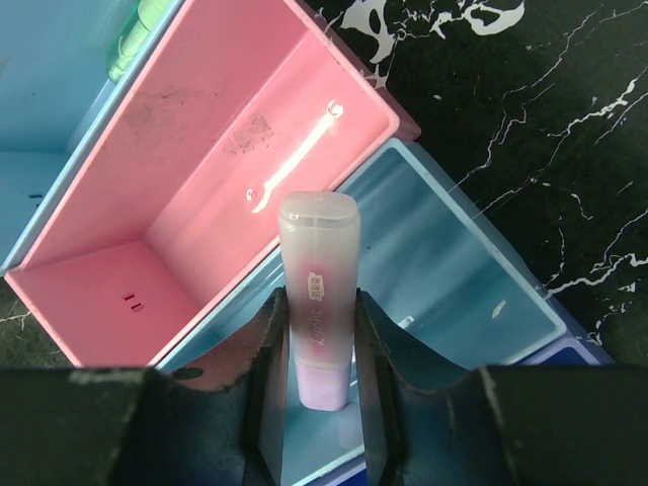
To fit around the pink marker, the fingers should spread 2.1 centimetres.
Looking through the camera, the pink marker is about 10.9 centimetres away.
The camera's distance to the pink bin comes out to 19.5 centimetres.
